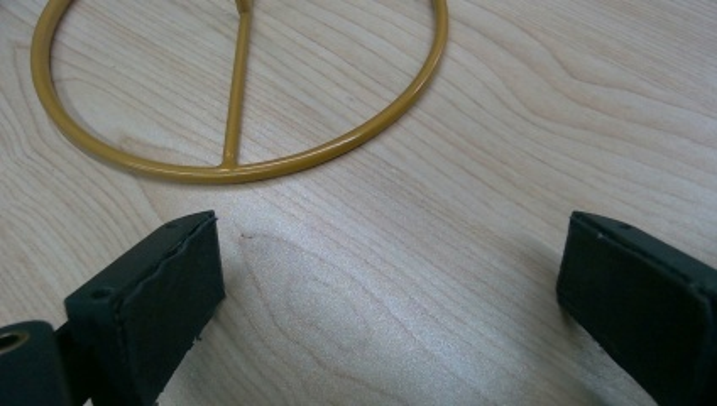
Quick one: depth of pixel 330,212? -> Depth: 10.9cm.
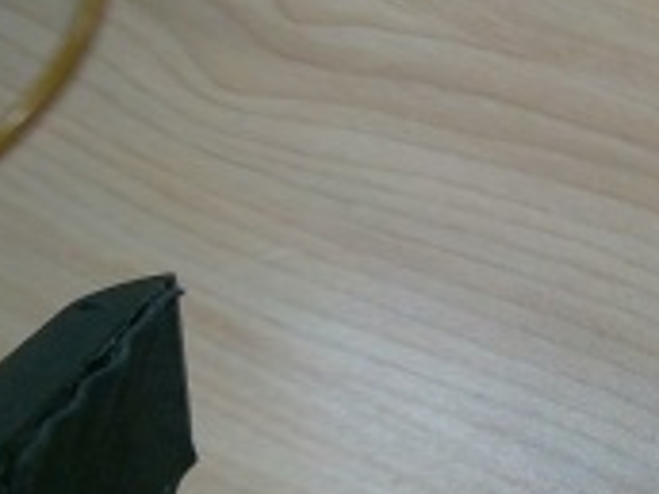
Quick one: depth of pixel 427,193? -> Depth: 17.8cm.
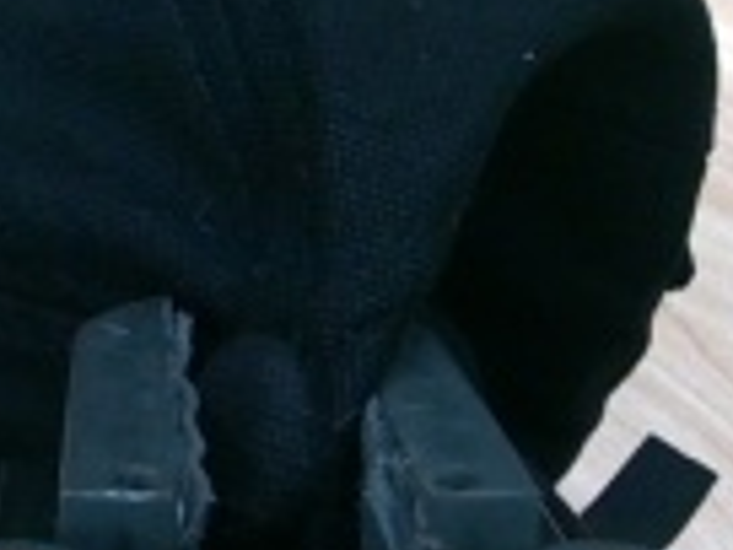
Quick one: depth of pixel 660,498? -> Depth: 33.0cm.
